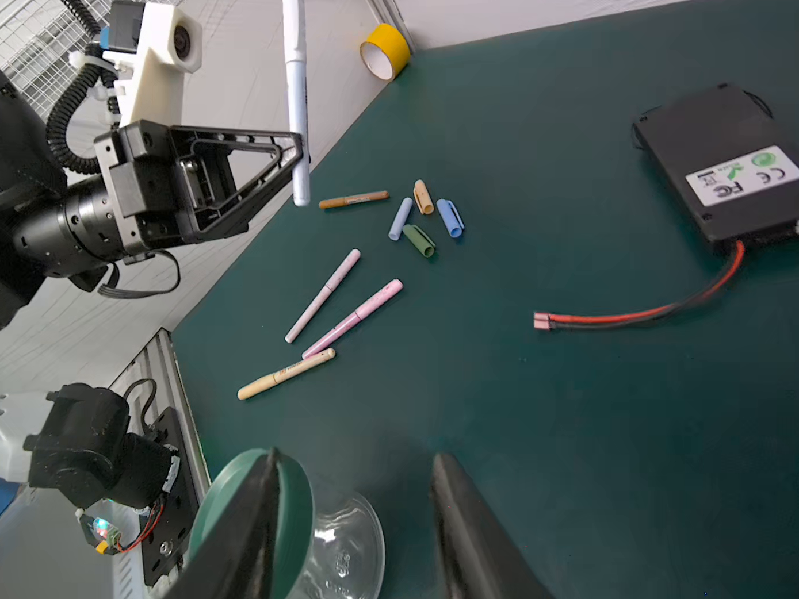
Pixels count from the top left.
To face the black battery pack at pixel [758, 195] head-on, the hand should translate 26.3 cm right and 0.6 cm up.
Projected onto the approach axis, the distance from the fingertips to the white pen at pixel [355, 254] comes to 38.1 cm.
The horizontal offset in the image from the tool tip to the white pen at pixel [355, 254] is 0.6 cm right.
From the end effector fingertips to the pale pink pen at pixel [394, 285] it is 32.8 cm.
